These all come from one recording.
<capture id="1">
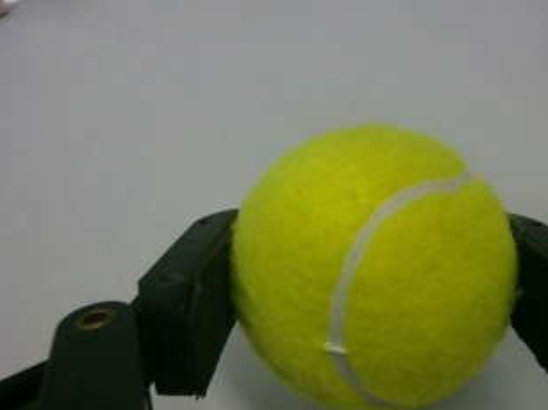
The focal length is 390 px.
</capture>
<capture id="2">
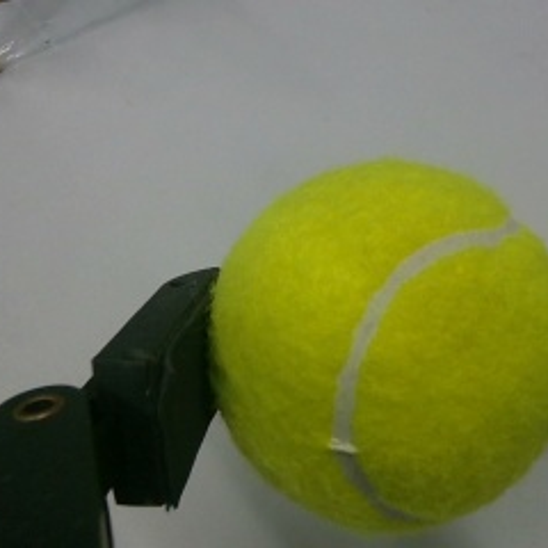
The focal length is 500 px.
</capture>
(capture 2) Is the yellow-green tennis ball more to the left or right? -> right
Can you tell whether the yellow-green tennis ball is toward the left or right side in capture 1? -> right
